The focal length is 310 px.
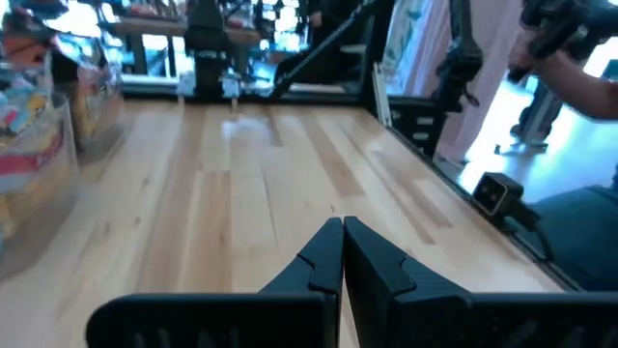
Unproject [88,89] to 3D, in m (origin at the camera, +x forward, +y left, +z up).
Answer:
(0.382, 0.276, 0.109)

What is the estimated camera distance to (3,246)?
0.274 m

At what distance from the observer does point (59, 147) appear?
0.291 meters

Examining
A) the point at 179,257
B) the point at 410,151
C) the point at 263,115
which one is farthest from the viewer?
the point at 263,115

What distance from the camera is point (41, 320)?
0.220 meters

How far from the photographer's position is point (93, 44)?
430 millimetres

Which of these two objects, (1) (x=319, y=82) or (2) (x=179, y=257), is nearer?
(2) (x=179, y=257)

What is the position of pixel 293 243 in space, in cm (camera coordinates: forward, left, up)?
(32.2, 1.9, -6.7)

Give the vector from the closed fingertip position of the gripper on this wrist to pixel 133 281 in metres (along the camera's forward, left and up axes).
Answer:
(0.148, 0.158, -0.068)

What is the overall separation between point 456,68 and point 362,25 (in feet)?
0.810

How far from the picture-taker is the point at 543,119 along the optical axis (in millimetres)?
3021

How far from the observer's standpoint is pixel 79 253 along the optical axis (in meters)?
0.277

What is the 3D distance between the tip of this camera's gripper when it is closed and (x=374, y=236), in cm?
2.3

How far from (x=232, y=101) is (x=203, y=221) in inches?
16.38

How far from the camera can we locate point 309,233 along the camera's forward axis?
339 millimetres

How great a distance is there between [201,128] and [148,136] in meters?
0.091

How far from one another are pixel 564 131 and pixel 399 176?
13.730 feet

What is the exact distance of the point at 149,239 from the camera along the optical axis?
0.303 metres

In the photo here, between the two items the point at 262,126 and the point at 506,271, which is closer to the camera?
the point at 506,271

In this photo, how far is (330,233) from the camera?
0.296 feet

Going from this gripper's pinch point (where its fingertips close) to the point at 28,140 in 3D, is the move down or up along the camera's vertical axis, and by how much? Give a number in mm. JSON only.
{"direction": "up", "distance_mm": 48}

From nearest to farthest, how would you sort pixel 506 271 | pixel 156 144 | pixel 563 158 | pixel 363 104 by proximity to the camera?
pixel 506 271
pixel 156 144
pixel 363 104
pixel 563 158

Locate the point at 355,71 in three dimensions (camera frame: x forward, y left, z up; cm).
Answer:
(78.1, -11.0, 26.6)

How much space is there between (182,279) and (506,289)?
0.299 metres

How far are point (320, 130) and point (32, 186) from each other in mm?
445

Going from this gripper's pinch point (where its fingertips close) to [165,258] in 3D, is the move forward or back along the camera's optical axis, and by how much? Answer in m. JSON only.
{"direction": "forward", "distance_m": 0.175}

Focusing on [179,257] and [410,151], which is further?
[410,151]
